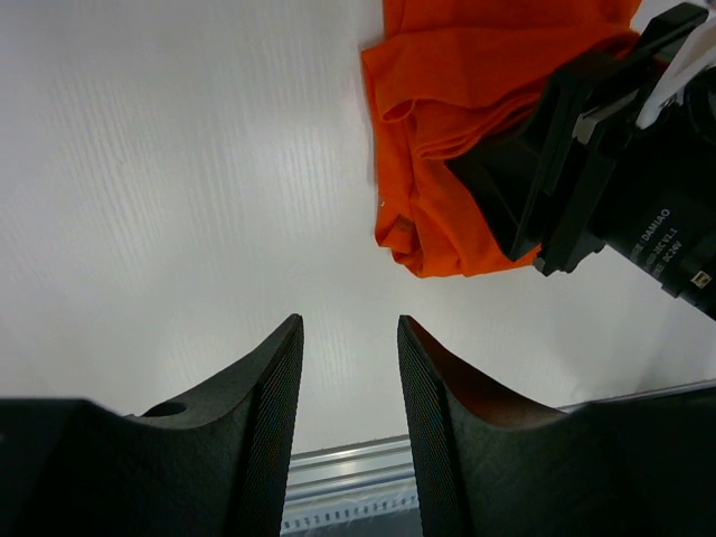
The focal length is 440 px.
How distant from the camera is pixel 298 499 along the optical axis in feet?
1.515

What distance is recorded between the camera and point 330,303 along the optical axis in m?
0.333

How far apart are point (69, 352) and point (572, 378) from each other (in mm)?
441

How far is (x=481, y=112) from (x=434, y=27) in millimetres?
54

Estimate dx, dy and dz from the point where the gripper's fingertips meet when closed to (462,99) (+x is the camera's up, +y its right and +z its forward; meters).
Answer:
(0.105, 0.056, 0.071)

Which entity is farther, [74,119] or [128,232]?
[128,232]

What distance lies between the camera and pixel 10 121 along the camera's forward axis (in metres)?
0.231

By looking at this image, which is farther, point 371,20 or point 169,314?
point 169,314

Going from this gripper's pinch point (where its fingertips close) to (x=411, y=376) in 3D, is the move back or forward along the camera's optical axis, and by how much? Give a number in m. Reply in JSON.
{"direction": "back", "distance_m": 0.032}

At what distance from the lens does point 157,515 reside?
1.83 inches

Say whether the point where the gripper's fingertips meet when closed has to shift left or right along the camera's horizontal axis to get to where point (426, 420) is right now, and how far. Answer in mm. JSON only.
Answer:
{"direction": "right", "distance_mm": 18}

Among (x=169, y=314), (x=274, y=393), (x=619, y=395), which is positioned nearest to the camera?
(x=274, y=393)

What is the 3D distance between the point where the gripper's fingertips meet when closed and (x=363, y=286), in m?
0.180

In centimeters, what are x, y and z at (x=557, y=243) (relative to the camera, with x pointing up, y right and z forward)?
(1.2, 8.6, 19.0)

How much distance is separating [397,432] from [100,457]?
425mm

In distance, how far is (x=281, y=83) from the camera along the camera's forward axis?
0.244m

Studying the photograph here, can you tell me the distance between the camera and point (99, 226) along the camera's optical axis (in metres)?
0.270

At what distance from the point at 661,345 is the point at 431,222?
31.3cm

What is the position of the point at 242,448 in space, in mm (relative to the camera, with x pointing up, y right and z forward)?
(-27, -18, 67)

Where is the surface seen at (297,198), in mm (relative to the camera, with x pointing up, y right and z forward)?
(47, -40, 283)

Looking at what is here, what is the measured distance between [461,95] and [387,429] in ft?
1.047

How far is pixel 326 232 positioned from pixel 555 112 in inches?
6.88

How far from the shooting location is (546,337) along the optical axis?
1.295 ft

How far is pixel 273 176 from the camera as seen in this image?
27.2 centimetres

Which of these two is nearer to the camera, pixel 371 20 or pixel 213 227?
pixel 371 20

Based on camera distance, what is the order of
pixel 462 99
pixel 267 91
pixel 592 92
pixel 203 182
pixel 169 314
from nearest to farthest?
pixel 592 92 → pixel 462 99 → pixel 267 91 → pixel 203 182 → pixel 169 314

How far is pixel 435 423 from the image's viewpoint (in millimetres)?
84
